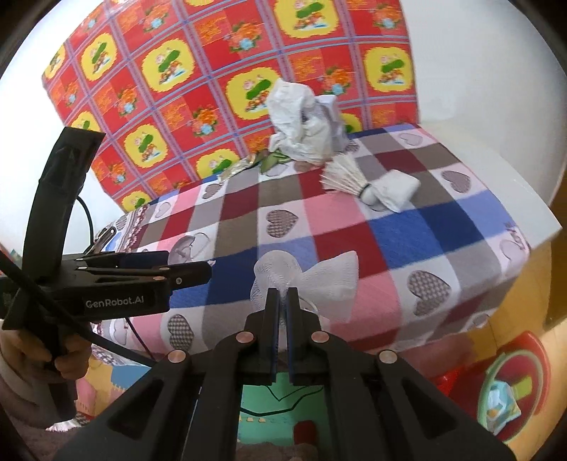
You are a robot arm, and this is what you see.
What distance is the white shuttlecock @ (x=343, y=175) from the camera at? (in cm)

Close to 28.5cm.

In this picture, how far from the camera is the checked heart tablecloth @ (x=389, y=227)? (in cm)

It's about 24.8cm away.

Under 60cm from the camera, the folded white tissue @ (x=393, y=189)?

yes

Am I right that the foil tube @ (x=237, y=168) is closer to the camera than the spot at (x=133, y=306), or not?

no

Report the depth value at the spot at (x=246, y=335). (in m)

Depth: 0.079m.

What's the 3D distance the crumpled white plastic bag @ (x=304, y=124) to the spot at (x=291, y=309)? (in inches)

~12.3in

